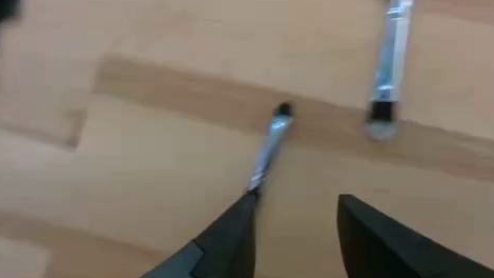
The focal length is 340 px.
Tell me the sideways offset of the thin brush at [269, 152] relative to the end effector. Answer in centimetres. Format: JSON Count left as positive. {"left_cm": 1.1}
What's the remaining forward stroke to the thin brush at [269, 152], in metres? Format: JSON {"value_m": 0.036}
